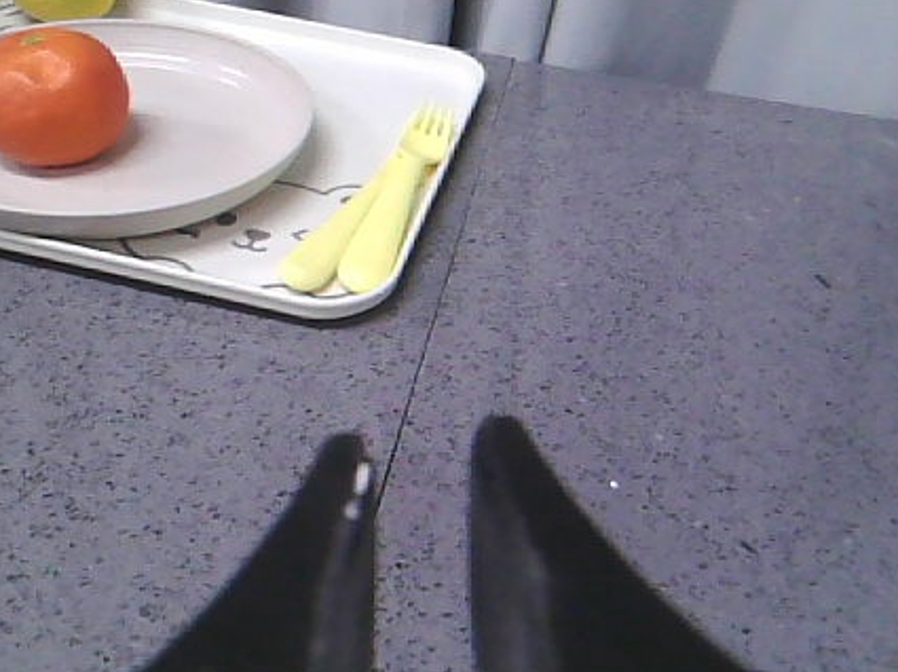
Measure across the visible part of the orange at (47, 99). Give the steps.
Physical size ≈ 6.5 cm
Endpoints: (47, 26), (47, 165)
Size in pixels = 165 - 26 = 139 px
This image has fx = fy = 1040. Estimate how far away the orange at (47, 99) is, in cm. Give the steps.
Distance from the camera = focal length · physical size / size in pixels = 1040 · 6.5 / 139 = 48.6 cm
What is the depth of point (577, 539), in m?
0.087
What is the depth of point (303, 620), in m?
0.076
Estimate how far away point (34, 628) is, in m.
0.299
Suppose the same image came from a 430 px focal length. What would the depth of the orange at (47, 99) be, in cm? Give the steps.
Distance from the camera = focal length · physical size / size in pixels = 430 · 6.5 / 139 = 20.1 cm
